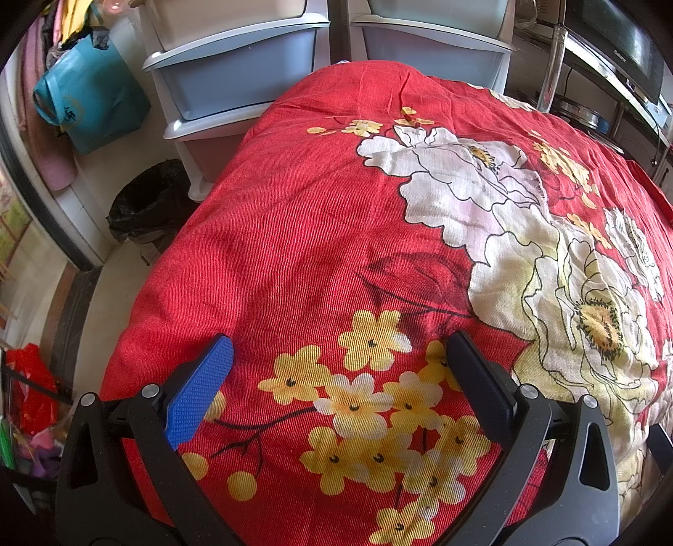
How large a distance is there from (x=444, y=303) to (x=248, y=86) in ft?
1.34

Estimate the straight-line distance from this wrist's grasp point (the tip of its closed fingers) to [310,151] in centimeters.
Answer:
10.3

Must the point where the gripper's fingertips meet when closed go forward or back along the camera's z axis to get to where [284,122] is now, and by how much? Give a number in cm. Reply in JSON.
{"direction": "forward", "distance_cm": 3.9}

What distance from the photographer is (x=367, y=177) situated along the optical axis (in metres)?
0.12

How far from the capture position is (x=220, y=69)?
0.26 metres

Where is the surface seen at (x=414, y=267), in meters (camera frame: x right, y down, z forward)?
(0.030, -0.001, 0.097)

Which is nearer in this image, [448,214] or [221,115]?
[448,214]

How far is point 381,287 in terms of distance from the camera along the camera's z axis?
93 mm

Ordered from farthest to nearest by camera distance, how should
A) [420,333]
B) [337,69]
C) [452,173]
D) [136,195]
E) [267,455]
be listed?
[136,195] > [337,69] > [452,173] > [420,333] > [267,455]

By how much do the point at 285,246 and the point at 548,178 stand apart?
190mm

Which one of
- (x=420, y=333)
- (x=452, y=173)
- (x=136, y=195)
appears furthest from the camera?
(x=136, y=195)

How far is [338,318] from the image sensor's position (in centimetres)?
9.0

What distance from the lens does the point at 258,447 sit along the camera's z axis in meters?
0.07

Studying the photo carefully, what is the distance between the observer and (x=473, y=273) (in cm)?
9.6

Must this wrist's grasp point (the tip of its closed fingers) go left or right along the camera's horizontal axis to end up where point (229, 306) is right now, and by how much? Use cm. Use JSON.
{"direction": "left", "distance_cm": 4.0}

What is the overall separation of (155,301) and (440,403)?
116 millimetres

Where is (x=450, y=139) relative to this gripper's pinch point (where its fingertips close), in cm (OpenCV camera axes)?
(8.4, -13.0, 2.9)

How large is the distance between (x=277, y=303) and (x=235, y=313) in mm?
17

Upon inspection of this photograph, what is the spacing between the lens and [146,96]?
1.03 m

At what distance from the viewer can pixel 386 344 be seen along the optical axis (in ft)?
0.29

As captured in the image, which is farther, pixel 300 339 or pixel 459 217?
pixel 459 217

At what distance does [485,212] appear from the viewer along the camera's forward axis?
0.11m

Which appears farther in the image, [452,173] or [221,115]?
[221,115]

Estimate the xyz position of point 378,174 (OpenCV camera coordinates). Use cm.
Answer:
(2.1, -4.7, 12.0)

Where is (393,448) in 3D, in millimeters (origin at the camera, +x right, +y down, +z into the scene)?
(19, 60, 70)

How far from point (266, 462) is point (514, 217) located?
15.7 centimetres

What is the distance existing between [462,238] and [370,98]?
0.17 m
